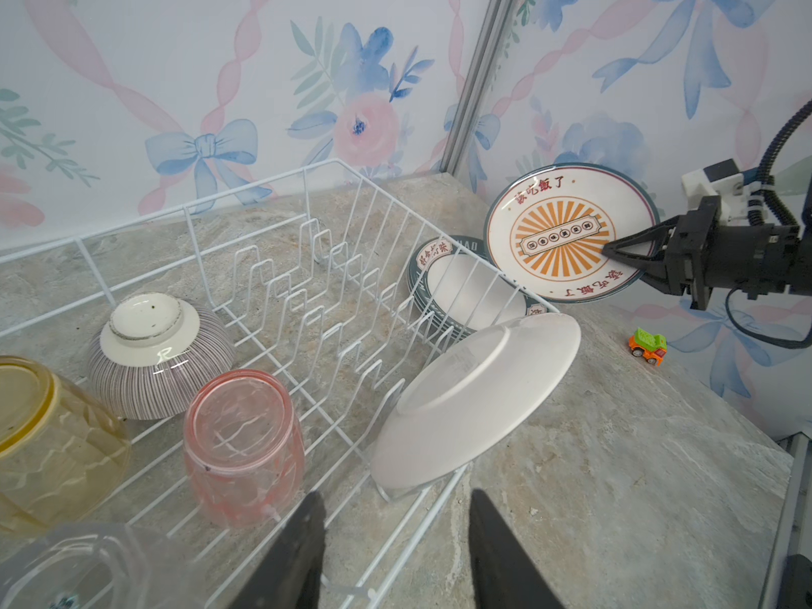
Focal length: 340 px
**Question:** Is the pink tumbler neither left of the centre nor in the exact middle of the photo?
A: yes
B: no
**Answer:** B: no

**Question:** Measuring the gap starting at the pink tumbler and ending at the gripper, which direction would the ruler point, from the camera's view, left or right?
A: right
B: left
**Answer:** A: right

